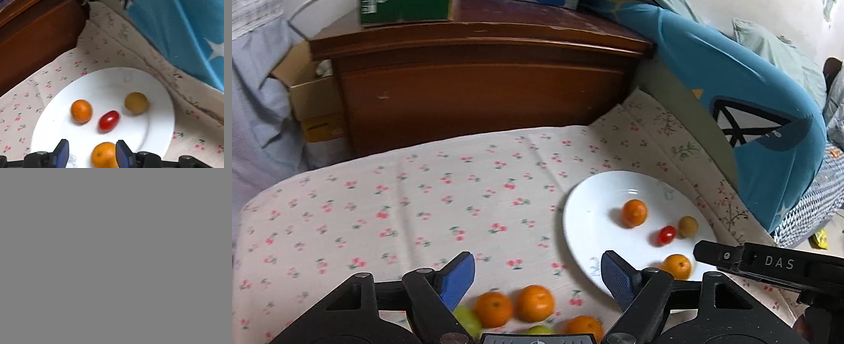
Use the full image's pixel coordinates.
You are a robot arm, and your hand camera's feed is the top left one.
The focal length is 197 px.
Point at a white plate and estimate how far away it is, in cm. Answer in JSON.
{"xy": [161, 111], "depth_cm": 22.1}
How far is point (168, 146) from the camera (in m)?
0.20
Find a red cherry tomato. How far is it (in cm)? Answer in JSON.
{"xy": [108, 120], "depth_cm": 23.8}
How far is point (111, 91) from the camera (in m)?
0.29
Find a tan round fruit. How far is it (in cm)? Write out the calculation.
Location: (135, 103)
Opposite edges: (128, 94), (145, 111)
Span in pixels = sqrt((145 - 128)**2 + (111 - 94)**2) = 24 px
Actual span ~ 3.1 cm
Depth = focal length * actual span / span in pixels = 197 * 3.1 / 24 = 25.4 cm
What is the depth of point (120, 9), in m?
0.24
